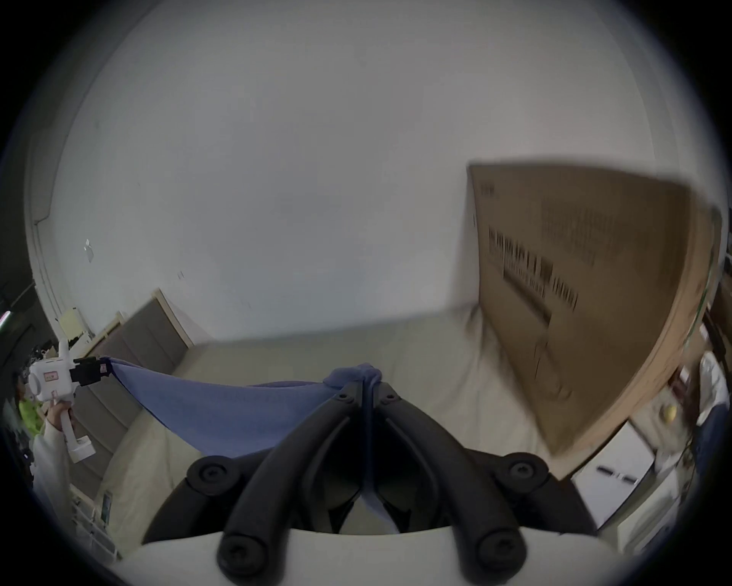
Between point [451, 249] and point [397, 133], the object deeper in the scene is point [451, 249].
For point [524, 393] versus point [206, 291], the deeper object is point [206, 291].
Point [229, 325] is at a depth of 35.5 in.
